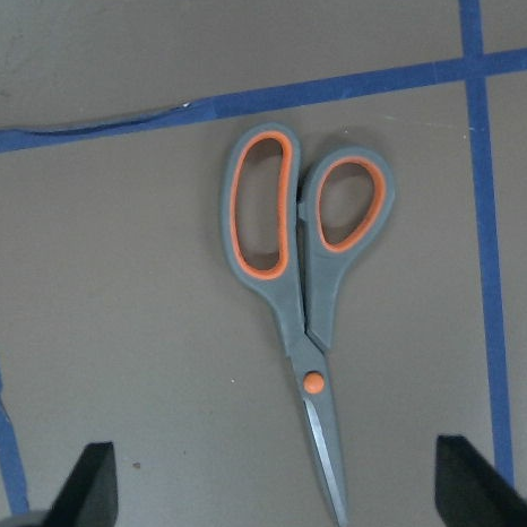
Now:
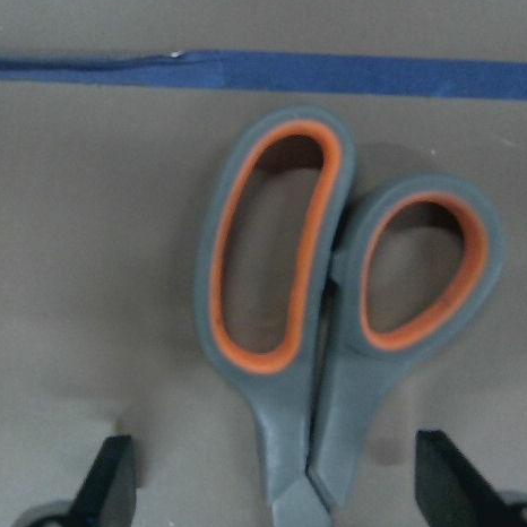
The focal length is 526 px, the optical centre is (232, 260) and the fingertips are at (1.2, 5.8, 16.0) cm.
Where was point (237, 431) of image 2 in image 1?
[261, 317]
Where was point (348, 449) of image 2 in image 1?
[327, 313]
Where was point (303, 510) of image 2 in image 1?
[308, 355]
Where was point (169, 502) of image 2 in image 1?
[229, 367]
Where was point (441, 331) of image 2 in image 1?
[367, 236]
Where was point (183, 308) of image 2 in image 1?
[218, 252]
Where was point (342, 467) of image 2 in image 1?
[325, 325]
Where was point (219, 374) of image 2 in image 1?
[244, 286]
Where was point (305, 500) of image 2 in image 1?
[308, 349]
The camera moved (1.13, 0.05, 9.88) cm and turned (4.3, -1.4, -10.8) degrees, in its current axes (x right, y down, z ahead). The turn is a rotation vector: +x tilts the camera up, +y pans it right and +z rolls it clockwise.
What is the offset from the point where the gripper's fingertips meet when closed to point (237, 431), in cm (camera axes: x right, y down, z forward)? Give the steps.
Match in image 1: (261, 317)
Lens distortion: small
With the camera's turn undone = (261, 317) rotated by (-4.3, 1.4, 10.8) degrees = (259, 363)
Parallax in y = 363 - 431 = -68 px
Pixels from centre = 363 - 260 = 103 px
Depth = (focal length * move down - pixels from centre * move ahead) / parallax = (526 * 0.05 - 103 * 9.88) / (-68) = (26.3 - 1017.64) / (-68) = -991.34 / (-68) = 14.6 cm
Right of the camera = (x - centre x) * depth / focal length = (237 - 232) * 14.6 / 526 = 0.1 cm
Down from the camera = (y - centre y) * depth / focal length = (431 - 260) * 14.6 / 526 = 4.7 cm
From the fingertips = (right, down, depth) - fingertips = (0.1, 4.7, 14.6) - (1.2, 5.8, 16.0) = (-1.1, -1.1, -1.4) cm
If I closed now, would that point be between the fingertips? maybe
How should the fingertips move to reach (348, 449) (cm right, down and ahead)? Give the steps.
Match in image 1: (327, 313)
Lens distortion: small
With the camera's turn undone = (327, 313) rotated by (-4.3, 1.4, 10.8) degrees = (326, 372)
Parallax in y = 372 - 449 = -77 px
Pixels from centre = 372 - 260 = 112 px
Depth = (focal length * move down - pixels from centre * move ahead) / parallax = (526 * 0.05 - 112 * 9.88) / (-77) = (26.3 - 1106.56) / (-77) = -1080.26 / (-77) = 14.0 cm
Right of the camera = (x - centre x) * depth / focal length = (348 - 232) * 14.0 / 526 = 3.1 cm
Down from the camera = (y - centre y) * depth / focal length = (449 - 260) * 14.0 / 526 = 5.0 cm
From the fingertips = (right, down, depth) - fingertips = (3.1, 5.0, 14.0) - (1.2, 5.8, 16.0) = (1.9, -0.8, -2.0) cm
If I closed now, would that point be between the fingertips? yes
